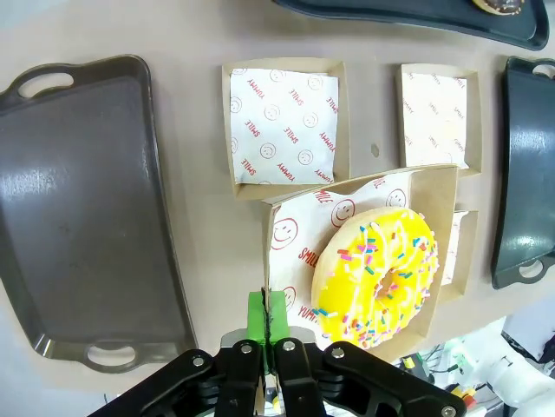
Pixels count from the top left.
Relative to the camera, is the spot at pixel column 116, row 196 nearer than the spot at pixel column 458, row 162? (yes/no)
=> yes
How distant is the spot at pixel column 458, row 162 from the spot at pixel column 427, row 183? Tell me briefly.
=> Around 27.1 centimetres.
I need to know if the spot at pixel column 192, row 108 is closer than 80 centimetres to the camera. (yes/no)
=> yes
